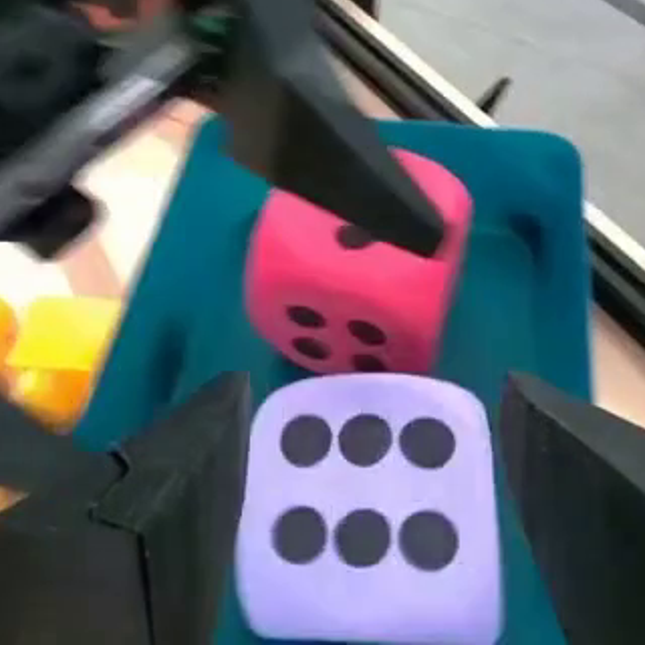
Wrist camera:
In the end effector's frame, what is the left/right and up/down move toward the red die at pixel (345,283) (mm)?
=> 1 millimetre right, 30 millimetres down.
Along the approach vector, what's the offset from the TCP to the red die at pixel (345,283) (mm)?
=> Approximately 137 millimetres.
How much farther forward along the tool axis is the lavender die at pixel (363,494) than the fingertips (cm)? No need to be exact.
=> Approximately 7 centimetres.
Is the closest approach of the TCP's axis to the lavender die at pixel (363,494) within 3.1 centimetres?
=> No.
